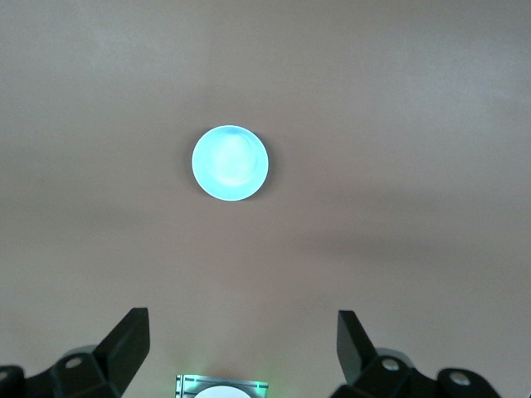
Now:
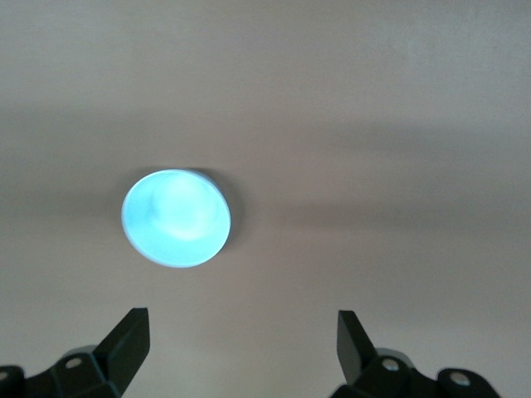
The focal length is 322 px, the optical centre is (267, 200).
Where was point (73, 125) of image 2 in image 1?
[163, 91]
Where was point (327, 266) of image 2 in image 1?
[333, 219]
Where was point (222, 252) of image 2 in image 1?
[255, 199]
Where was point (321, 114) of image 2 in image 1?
[338, 100]
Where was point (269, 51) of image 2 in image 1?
[307, 54]
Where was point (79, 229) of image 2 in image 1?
[150, 170]
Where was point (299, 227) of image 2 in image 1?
[314, 184]
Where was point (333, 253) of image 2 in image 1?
[338, 208]
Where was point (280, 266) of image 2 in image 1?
[297, 215]
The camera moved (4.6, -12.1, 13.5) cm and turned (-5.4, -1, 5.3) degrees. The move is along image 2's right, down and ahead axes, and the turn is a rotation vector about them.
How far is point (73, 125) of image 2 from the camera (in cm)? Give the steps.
Same point in image 1: (163, 91)
Lens distortion: small
With the camera's turn undone = (163, 91) rotated by (5.4, 1, -5.3) degrees = (154, 67)
Parallax in x = 154 - 73 = 81 px
Pixels from centre = 154 - 267 = -113 px
Depth = (focal length * move right - pixels from centre * move ahead) / parallax = (322 * 4.6 - (-113) * 13.5) / 81 = (1481.2 - (-1525.5)) / 81 = 3006.7 / 81 = 37.1 cm
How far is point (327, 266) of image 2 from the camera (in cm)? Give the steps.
Same point in image 1: (333, 219)
Lens distortion: small
With the camera's turn undone = (333, 219) rotated by (5.4, 1, -5.3) degrees = (339, 182)
Parallax in y = 182 - 266 = -84 px
Pixels from centre = 182 - 200 = -18 px
Depth = (focal length * move down - pixels from centre * move ahead) / parallax = (322 * (-12.1) - (-18) * 13.5) / (-84) = (-3896.2 - (-243)) / (-84) = -3653.2 / (-84) = 43.5 cm
